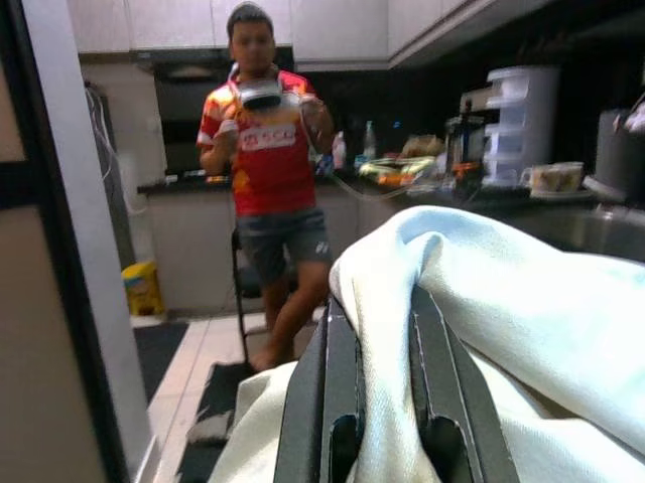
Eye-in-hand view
**Question:** Roughly how far is point x=466, y=255 from point x=132, y=379 in the actual scene? No need to be exact.
**Answer:** 1188 millimeters

**Question:** Depth ordering question: point x=392, y=333 in front of point x=466, y=255 relative to the camera? Reply YES or NO.
**Answer:** YES

**Question:** i need the depth for point x=132, y=379
No need to be exact.
**Answer:** 1089 millimeters

**Question:** camera distance: point x=31, y=205 less than point x=571, y=321? Reply YES or NO.
**Answer:** NO

